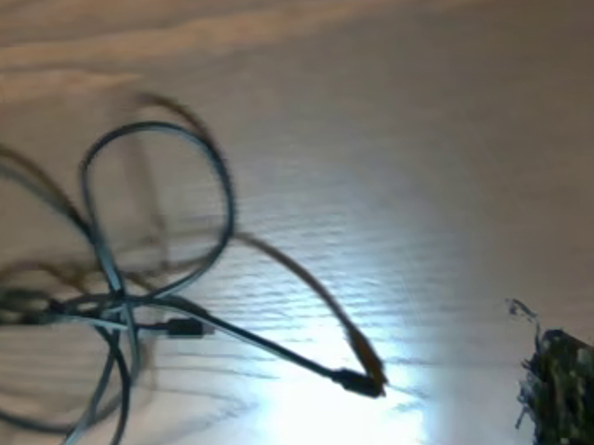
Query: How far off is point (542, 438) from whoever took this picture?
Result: About 3.5 in.
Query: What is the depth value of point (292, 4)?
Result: The depth is 9.9 in.
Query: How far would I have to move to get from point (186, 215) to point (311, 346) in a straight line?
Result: Roughly 3.6 in in a straight line.
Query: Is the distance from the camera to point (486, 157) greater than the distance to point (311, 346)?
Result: Nope
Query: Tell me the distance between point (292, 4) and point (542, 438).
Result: approx 8.4 in
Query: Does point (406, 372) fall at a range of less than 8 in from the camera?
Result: Nope
